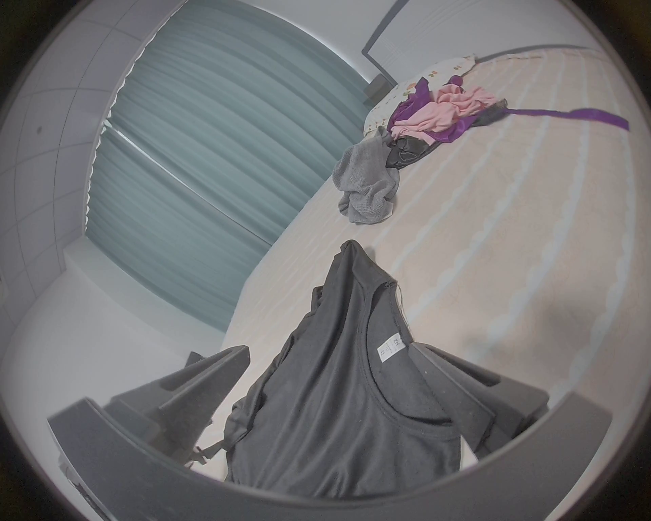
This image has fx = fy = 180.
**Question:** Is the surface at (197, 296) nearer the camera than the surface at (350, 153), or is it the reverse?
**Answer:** surface at (350, 153)

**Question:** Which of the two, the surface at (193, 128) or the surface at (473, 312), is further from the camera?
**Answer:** surface at (193, 128)

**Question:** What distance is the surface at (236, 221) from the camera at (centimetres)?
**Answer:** 153.5

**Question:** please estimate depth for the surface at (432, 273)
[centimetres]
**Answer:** 18.7

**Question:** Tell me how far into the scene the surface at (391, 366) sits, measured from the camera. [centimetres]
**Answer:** 16.2

